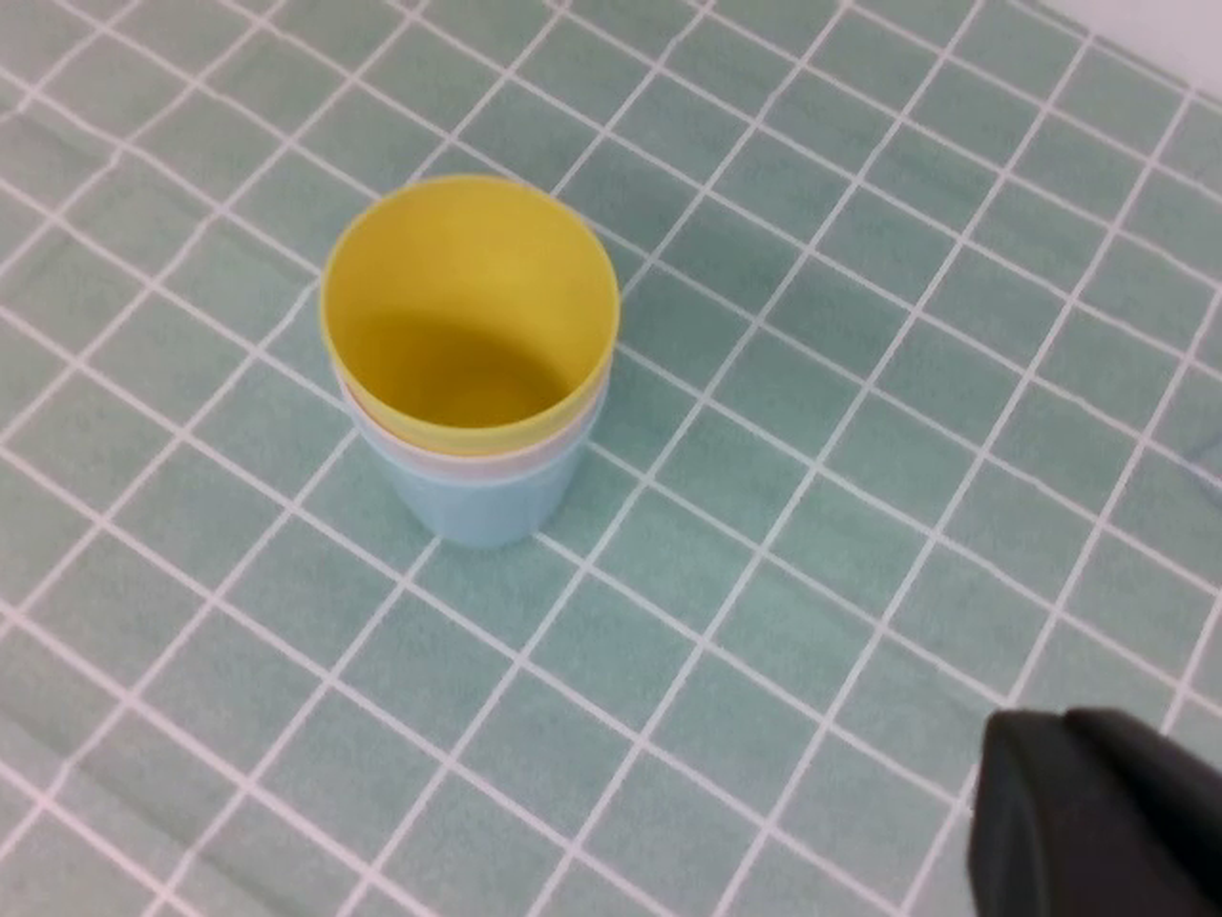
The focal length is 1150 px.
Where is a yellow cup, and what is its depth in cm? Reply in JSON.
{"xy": [472, 295], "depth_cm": 35.5}
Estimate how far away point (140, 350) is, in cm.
41.7
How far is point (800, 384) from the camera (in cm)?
42.8
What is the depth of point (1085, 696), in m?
0.396
